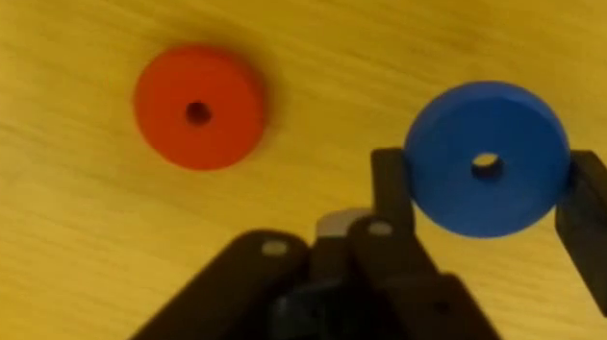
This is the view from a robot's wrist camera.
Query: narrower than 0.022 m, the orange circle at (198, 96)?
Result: No.
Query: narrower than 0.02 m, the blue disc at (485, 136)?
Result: No.
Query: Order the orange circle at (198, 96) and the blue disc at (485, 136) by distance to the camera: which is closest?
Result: The blue disc.
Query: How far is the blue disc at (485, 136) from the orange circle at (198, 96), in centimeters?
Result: 8.2 cm.
